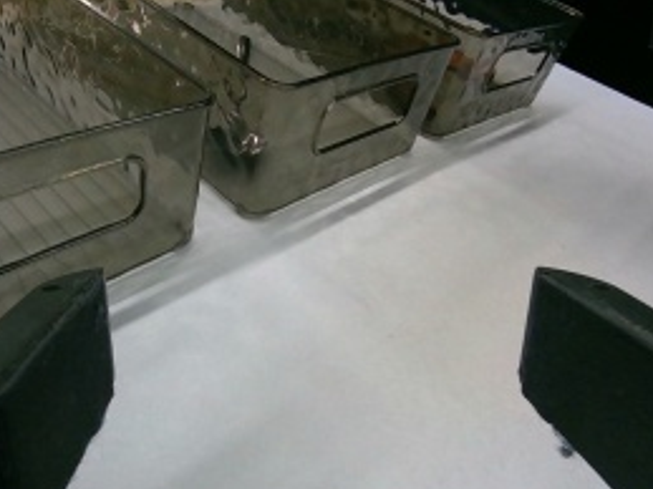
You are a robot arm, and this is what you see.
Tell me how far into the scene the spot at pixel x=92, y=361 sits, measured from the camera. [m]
About 0.086 m.
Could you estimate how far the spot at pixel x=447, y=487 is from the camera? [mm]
Maybe 199 mm.
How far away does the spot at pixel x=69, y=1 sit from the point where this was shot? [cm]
About 25.4 cm.
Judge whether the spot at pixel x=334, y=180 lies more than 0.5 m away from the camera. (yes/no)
No.
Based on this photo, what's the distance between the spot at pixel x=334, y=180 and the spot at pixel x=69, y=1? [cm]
Close to 16.3 cm.
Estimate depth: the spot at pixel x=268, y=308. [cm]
Roughly 24.0 cm.
